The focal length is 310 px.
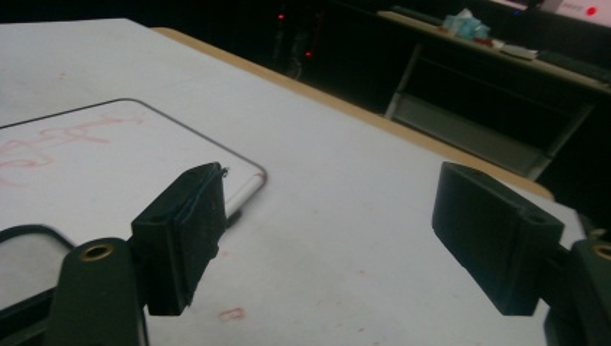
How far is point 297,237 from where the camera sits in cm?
24.9

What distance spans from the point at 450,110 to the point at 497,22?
1.436ft

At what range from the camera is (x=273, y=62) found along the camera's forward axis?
1753 millimetres

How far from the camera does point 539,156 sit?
137.1cm

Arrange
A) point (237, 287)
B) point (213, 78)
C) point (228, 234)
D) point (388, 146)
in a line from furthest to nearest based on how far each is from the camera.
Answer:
1. point (213, 78)
2. point (388, 146)
3. point (228, 234)
4. point (237, 287)

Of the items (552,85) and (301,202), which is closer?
(301,202)

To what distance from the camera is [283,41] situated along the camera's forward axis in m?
1.762

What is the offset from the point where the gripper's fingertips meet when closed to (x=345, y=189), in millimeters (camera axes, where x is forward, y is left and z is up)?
(203, -32, -10)

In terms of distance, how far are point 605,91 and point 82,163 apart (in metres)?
1.448

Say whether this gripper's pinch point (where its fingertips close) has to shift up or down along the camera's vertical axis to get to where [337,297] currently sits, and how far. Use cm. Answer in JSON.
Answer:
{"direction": "down", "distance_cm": 7.8}

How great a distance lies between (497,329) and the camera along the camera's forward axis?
223 millimetres

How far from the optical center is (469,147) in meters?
1.520

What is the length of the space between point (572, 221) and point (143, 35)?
703 mm

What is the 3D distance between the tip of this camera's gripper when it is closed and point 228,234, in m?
0.144

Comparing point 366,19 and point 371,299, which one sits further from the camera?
point 366,19

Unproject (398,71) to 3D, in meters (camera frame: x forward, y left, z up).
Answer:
(1.575, -0.471, 0.511)

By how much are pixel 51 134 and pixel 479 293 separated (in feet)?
1.264

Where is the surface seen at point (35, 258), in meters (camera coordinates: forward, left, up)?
(0.184, 0.160, -0.051)

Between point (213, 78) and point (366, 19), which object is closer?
point (213, 78)

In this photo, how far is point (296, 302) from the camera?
0.663 feet

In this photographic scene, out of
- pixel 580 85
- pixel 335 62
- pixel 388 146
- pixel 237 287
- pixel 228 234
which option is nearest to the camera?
pixel 237 287

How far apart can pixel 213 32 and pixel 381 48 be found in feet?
2.720

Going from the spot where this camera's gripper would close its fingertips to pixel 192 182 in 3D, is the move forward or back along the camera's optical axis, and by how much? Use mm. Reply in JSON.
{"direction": "back", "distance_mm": 29}

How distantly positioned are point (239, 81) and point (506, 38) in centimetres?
148.1

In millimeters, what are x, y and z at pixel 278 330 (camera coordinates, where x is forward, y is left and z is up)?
(185, 15, -94)

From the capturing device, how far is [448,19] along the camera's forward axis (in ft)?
3.820

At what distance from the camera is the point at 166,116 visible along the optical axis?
1.128ft
